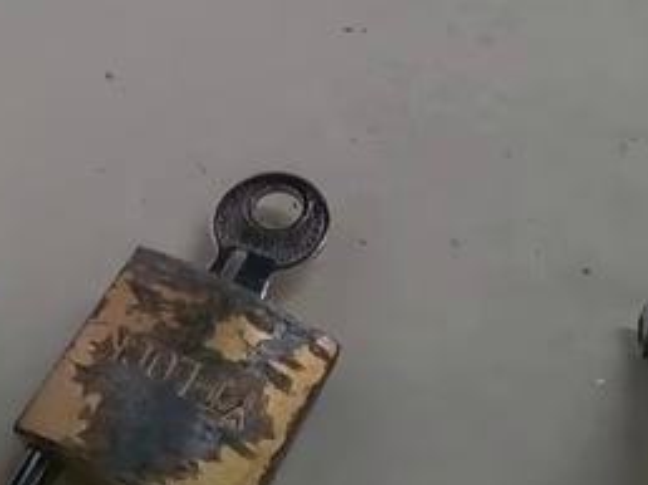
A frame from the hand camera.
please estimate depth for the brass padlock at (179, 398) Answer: 9.4 cm.
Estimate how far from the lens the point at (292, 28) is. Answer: 13.0 cm.
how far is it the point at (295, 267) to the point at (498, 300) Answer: 2.3 cm.
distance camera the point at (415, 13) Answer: 13.0 cm.
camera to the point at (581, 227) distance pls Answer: 11.7 cm.
